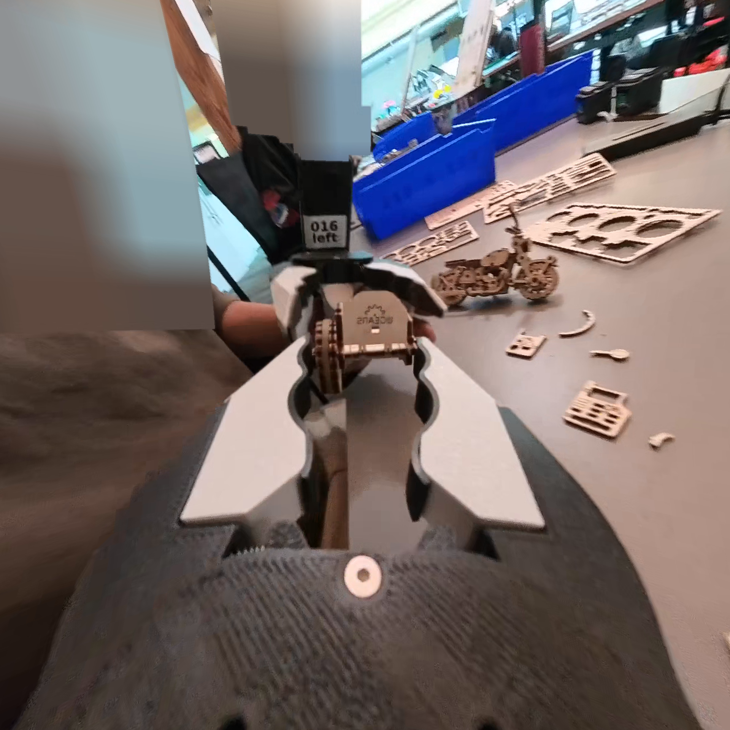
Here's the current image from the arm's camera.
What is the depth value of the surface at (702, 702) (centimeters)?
The surface at (702, 702) has a depth from the camera of 10.6 centimetres.

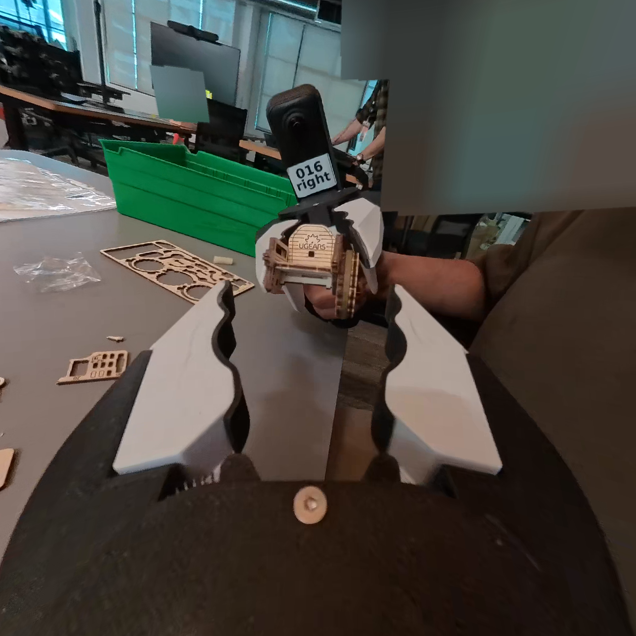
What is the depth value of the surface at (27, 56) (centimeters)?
The surface at (27, 56) has a depth from the camera of 157.2 centimetres.

